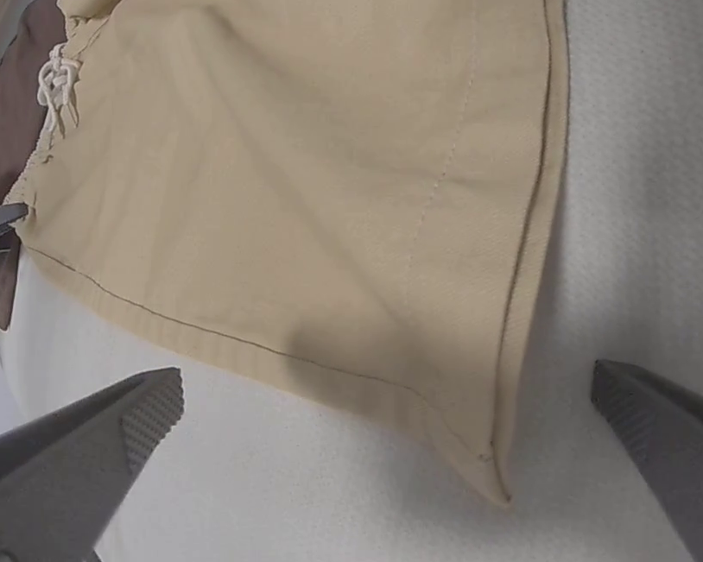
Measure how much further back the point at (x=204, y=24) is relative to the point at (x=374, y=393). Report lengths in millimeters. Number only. 61
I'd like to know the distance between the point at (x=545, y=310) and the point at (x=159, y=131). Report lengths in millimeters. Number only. 191
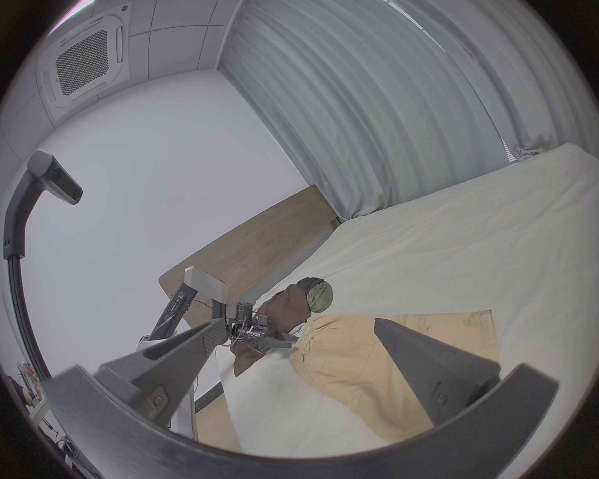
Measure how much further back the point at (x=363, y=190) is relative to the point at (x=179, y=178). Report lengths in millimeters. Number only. 279
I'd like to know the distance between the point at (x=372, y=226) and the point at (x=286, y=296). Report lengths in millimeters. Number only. 722
